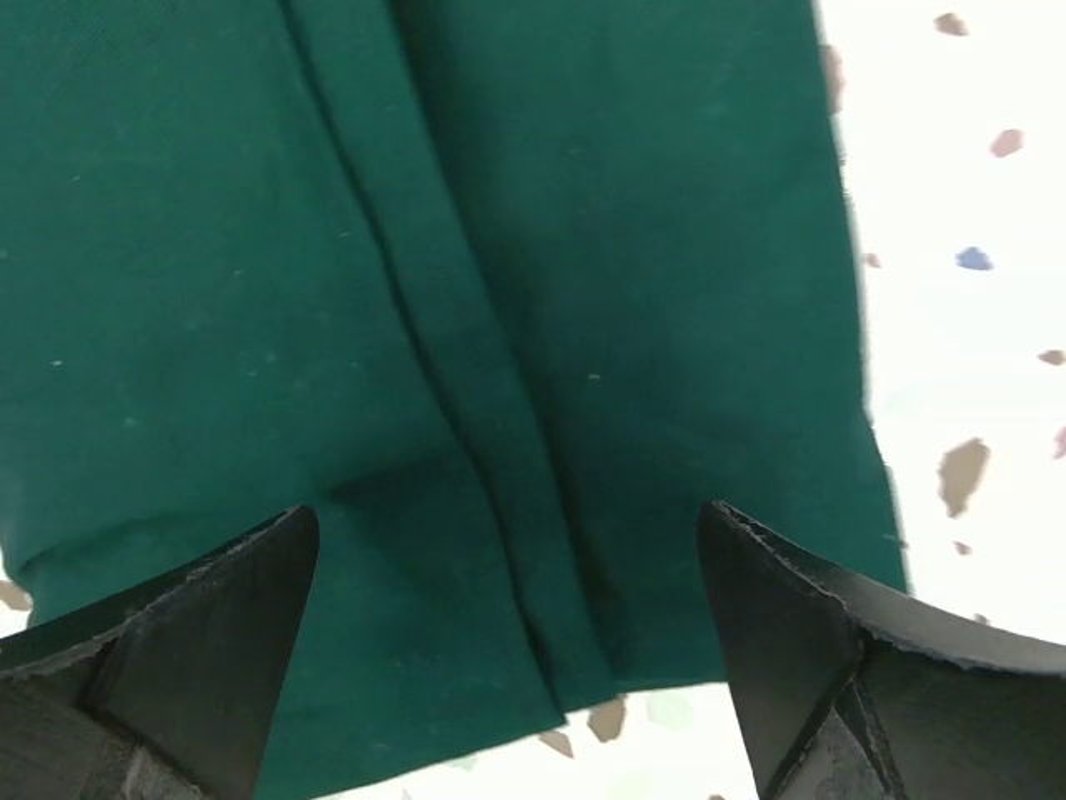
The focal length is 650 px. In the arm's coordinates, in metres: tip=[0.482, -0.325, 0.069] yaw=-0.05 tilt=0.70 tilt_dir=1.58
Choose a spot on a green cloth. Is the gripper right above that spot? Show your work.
Green cloth: pixel (483, 279)
Spot straight below the gripper: (518, 477)
Error right in the picture ≈ -0.009 m
Error up in the picture ≈ 0.054 m
Picture right, in the arm's axes = (cos(yaw), sin(yaw)) = (cos(-0.05), sin(-0.05)) = (0.999, -0.050)
Picture up, in the arm's axes = (-sin(yaw), cos(yaw)) = (0.050, 0.999)
Move = error right · picture right + error up · picture up = -0.009 · (0.999, -0.050) + 0.054 · (0.050, 0.999) = (-0.006, 0.054) m
Goal = tip + move = (0.482, -0.325) + (-0.006, 0.054) = (0.476, -0.271) m
Distance to move = √((-0.006)² + 0.054²) = 0.054 m
Lined up (within 0.02 m)? 0.054 ≥ 0.02, so no
